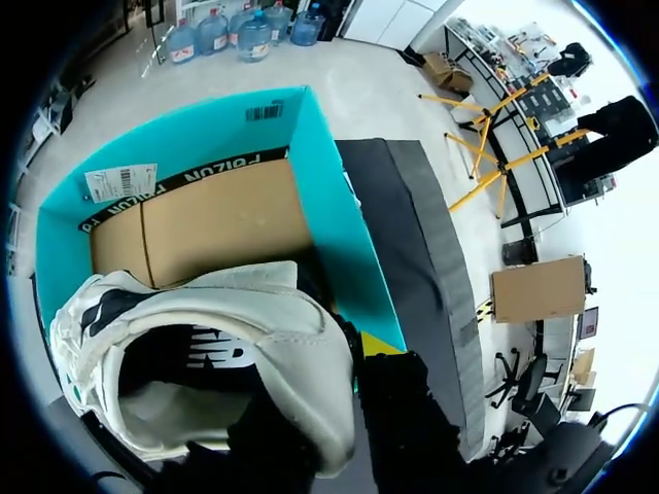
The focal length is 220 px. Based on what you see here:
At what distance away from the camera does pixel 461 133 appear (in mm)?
1753

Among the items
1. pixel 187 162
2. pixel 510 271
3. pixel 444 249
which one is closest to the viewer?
pixel 187 162

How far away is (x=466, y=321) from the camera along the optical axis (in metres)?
0.398

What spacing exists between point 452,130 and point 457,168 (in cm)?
50.9

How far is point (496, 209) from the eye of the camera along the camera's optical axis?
1.730 m

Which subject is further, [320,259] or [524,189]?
[524,189]

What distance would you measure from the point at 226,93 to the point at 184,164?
4.724 feet

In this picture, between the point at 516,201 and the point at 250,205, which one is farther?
the point at 516,201

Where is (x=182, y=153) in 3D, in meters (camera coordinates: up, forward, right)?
(0.118, 0.182, -0.192)

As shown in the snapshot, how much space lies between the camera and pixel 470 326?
401 millimetres

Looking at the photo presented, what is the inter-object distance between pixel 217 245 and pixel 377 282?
0.219 metres

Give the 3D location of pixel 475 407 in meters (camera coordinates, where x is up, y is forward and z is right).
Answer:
(-0.408, 0.387, 0.345)

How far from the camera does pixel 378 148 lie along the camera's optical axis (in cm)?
37.8

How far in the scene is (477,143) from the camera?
1830 millimetres

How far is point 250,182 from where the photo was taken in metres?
0.282

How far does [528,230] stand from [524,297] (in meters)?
1.113

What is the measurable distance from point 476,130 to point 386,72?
117.8cm

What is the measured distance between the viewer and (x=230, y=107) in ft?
0.508

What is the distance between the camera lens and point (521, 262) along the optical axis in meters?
1.487

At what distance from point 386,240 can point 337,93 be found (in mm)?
1542

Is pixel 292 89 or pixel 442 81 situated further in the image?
pixel 442 81

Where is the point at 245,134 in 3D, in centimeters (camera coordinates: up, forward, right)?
(14.1, 20.9, -11.8)

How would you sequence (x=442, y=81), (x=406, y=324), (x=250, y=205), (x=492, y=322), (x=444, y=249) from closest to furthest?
(x=250, y=205) → (x=406, y=324) → (x=444, y=249) → (x=492, y=322) → (x=442, y=81)
